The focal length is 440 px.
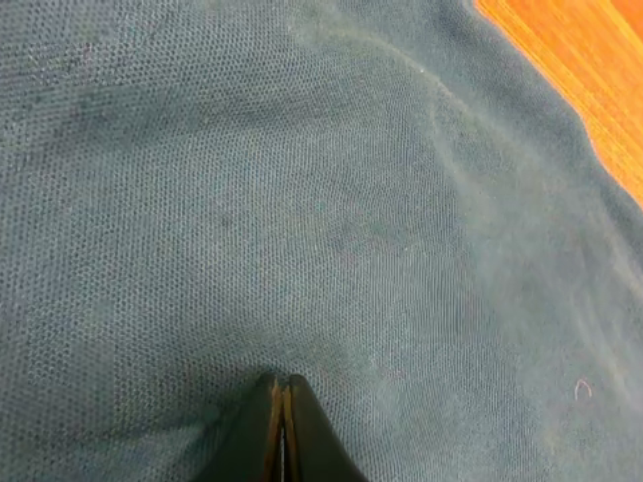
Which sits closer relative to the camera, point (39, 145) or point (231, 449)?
point (231, 449)

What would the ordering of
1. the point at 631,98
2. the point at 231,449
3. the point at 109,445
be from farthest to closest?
the point at 631,98 > the point at 109,445 > the point at 231,449

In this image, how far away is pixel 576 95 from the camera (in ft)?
0.750

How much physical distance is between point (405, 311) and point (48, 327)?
0.096 m

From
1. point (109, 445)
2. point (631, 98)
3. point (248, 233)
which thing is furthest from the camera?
point (631, 98)

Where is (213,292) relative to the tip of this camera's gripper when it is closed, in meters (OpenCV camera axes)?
(-0.017, -0.022, 0.007)

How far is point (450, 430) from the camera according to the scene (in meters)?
0.136

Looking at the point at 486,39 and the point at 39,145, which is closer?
the point at 39,145

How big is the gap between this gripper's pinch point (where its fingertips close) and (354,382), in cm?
3.1

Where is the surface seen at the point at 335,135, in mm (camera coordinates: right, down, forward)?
(4, -32, 135)

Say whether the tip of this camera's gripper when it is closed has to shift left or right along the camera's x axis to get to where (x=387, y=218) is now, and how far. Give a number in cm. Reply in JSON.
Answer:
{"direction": "right", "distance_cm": 2.9}

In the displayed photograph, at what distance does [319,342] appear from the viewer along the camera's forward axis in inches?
4.57

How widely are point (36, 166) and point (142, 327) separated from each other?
4.0cm

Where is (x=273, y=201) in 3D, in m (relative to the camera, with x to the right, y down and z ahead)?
(-0.013, -0.011, 0.119)

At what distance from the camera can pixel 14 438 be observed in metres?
0.074

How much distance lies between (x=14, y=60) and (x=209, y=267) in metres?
0.059

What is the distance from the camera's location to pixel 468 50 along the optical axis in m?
0.178

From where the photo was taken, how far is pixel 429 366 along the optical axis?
13.6 centimetres

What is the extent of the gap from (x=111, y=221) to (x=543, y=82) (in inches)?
7.31

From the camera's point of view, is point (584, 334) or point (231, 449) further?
point (584, 334)

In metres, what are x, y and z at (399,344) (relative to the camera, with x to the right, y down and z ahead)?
(0.023, 0.031, 0.132)

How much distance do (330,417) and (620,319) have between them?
158 millimetres

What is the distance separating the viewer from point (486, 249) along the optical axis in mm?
161

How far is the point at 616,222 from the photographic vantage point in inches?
8.47

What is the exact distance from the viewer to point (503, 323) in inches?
6.20

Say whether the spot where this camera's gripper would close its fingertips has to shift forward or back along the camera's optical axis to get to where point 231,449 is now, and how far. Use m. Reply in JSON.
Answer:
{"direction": "back", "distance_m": 0.033}
